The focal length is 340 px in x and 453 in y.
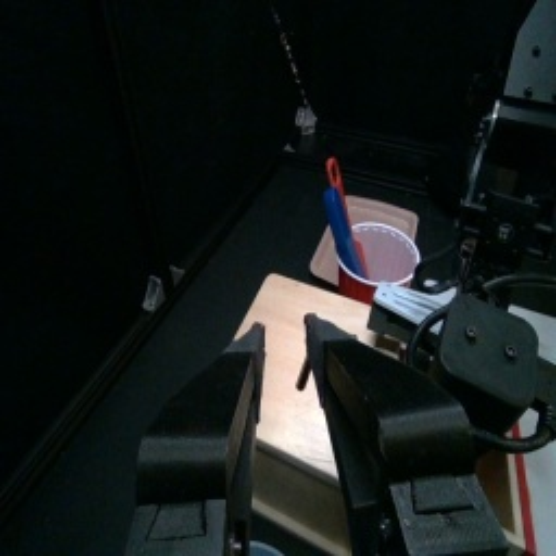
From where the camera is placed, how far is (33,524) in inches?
12.01

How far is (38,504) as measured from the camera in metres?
0.32

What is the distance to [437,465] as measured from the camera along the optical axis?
0.07m

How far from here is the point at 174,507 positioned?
69 mm

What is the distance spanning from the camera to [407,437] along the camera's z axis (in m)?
0.07

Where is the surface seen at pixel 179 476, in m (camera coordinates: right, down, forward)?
(-0.020, 0.030, 0.069)

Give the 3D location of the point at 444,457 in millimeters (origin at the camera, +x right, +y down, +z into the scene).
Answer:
(35, 28, 71)

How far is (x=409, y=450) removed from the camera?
7.1 centimetres

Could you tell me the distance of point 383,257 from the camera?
41.9 centimetres

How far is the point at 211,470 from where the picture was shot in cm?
7.0

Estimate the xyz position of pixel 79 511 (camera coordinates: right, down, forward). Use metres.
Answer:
(-0.185, 0.160, 0.311)

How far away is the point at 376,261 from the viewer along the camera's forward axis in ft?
1.39
